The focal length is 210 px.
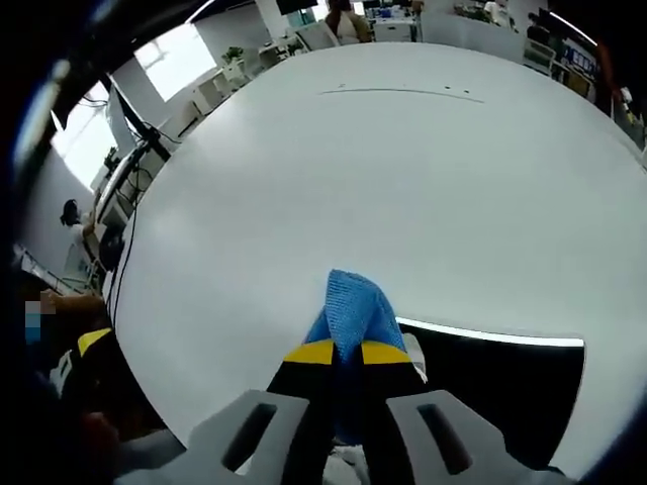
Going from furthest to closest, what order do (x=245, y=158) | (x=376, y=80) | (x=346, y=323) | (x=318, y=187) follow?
(x=376, y=80) → (x=245, y=158) → (x=318, y=187) → (x=346, y=323)

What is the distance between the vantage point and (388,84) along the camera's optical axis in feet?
1.041

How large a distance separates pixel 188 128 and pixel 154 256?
189.83 inches

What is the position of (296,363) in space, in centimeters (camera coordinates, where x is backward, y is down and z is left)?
(-7.8, 4.9, 1.6)

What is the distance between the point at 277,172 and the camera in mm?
246

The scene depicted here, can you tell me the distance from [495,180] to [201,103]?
5.124 meters

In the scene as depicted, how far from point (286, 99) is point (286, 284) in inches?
16.61

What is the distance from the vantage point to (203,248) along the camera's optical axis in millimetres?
220

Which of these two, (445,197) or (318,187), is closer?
(445,197)

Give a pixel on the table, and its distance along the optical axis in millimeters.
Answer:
[404,182], 192 millimeters

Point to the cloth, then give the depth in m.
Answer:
[351, 308], 0.108 m

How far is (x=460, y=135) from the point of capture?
0.208m

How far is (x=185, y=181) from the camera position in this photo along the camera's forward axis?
12.90 inches

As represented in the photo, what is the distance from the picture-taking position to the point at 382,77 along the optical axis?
1.127 ft

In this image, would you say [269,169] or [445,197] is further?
[269,169]

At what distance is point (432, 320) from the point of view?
12.9 cm

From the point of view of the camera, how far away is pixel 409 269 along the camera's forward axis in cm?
15.2

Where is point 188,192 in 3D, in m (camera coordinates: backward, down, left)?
(-0.300, -0.095, 0.256)

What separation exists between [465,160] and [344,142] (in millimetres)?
147
